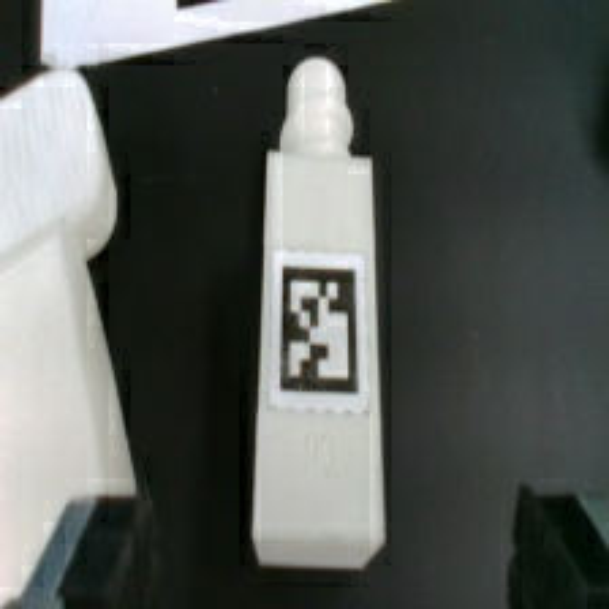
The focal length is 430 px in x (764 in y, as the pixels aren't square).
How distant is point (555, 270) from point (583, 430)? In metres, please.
0.034

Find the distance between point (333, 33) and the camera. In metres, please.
0.181

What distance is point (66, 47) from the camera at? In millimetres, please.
175

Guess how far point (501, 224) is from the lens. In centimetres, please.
16.1

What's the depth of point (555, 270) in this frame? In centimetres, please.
15.7

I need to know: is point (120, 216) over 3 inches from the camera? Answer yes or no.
Yes

